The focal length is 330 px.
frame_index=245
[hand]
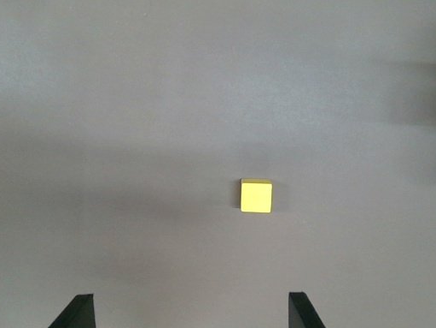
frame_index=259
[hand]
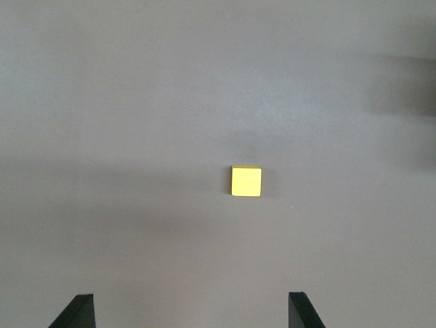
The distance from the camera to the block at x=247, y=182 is 57.9 cm.
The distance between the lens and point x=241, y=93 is 60.7 cm.
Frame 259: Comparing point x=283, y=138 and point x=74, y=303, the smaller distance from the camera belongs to point x=74, y=303.
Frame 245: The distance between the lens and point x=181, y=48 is 56.9 cm.
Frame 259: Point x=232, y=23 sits 59.4 cm from the camera.
